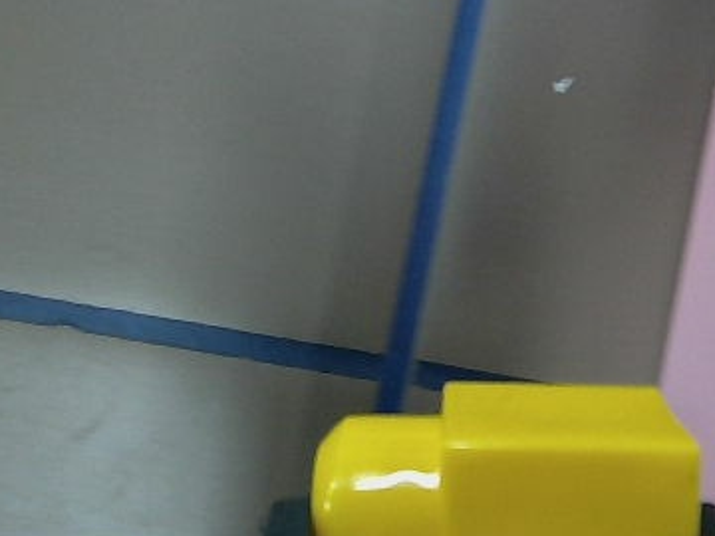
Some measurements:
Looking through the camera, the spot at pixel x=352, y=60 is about 34.1 cm away.
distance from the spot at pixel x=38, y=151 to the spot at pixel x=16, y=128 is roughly 1.2 cm
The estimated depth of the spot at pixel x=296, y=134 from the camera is 34.3 cm.
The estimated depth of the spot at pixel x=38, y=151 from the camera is 34.5 cm.
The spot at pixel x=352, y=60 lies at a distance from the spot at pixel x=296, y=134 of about 3.4 cm.
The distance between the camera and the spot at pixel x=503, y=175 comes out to 34.2 cm.
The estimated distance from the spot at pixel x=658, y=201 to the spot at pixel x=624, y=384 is 7.1 cm.
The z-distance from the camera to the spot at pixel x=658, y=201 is 34.1 cm.
